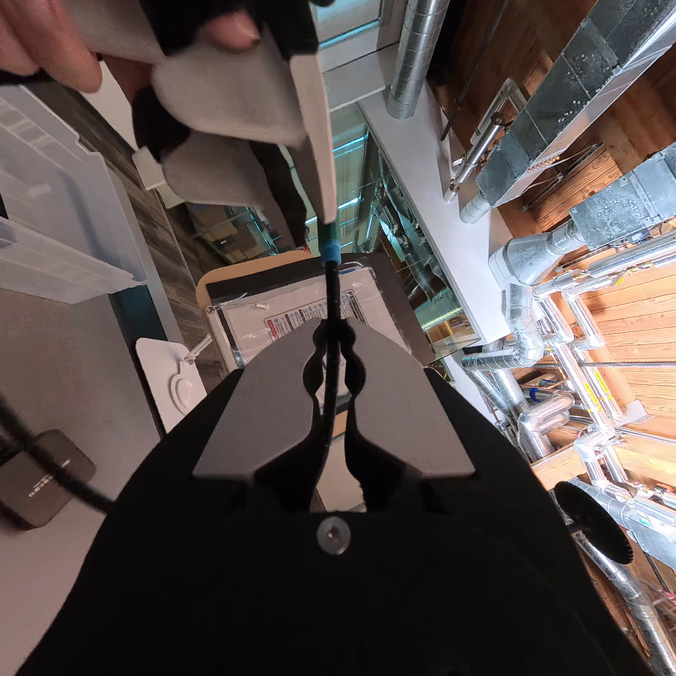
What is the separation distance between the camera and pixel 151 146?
0.443ft

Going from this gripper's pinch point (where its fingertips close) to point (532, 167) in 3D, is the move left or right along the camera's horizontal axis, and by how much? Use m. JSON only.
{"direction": "right", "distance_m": 1.341}

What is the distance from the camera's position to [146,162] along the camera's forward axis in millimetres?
2830

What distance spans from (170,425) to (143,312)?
0.216 meters

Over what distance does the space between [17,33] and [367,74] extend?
3.897 metres

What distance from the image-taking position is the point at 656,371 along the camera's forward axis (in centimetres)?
243.3

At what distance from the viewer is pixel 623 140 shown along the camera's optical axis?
173.1 centimetres

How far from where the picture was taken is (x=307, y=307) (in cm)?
51.7

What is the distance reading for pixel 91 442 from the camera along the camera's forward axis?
31.9 centimetres

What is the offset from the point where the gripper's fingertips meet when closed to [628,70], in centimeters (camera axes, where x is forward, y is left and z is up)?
(119.2, -137.2, 125.5)

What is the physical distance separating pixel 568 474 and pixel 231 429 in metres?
3.547

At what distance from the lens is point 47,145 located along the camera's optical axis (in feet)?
1.187

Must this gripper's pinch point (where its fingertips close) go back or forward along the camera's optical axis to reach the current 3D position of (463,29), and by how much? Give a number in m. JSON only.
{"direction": "forward", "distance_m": 2.565}

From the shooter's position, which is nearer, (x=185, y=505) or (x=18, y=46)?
(x=185, y=505)

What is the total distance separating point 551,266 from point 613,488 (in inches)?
73.74

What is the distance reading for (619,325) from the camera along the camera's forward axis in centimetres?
256.0

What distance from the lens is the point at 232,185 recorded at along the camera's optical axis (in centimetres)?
14.6

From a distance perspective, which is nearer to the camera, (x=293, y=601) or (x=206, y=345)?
(x=293, y=601)

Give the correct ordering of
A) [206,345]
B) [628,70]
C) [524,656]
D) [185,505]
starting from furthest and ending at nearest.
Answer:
[628,70] > [206,345] > [185,505] > [524,656]

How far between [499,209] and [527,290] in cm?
97.8

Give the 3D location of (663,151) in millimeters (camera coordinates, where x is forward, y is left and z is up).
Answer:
(1352, -1550, 887)

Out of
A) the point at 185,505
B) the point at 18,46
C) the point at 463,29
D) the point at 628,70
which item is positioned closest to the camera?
the point at 185,505

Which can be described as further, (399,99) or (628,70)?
(399,99)

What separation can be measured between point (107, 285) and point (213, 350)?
2457mm

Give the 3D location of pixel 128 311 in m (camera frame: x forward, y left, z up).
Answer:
(0.482, 0.356, 0.045)

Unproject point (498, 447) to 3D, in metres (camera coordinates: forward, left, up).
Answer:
(0.070, -0.039, -0.027)

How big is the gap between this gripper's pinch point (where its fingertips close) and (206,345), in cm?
44.8
